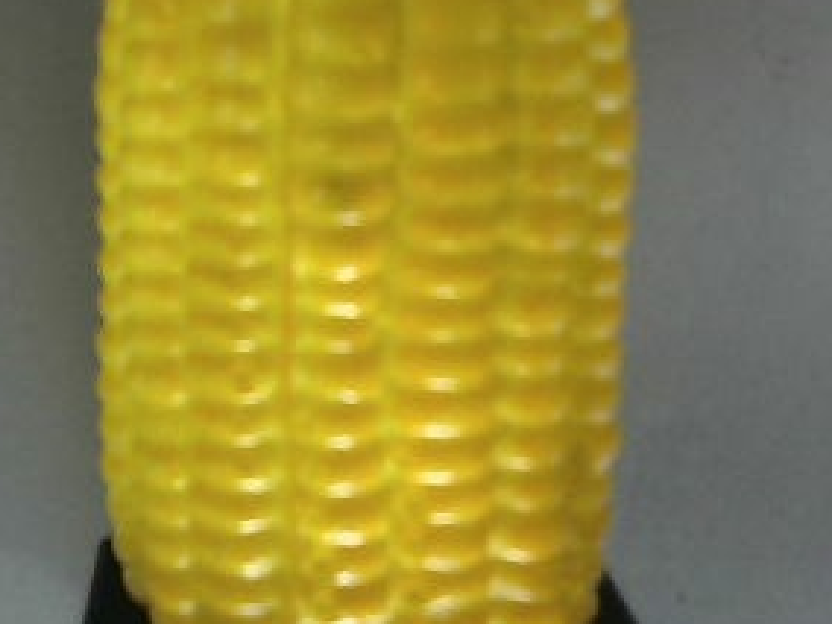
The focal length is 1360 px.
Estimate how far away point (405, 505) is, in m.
0.114
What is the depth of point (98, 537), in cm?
16.6
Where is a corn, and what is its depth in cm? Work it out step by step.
Position in the image: (364, 136)
Edge pixels: (103, 320), (619, 320)
Span in the image = 619 − 103 = 516 px
True span ≈ 4.5 cm
Distance from the camera = focal length × true span / span in the image = 1360 × 4.5 / 516 = 11.9 cm
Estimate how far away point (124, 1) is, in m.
0.118
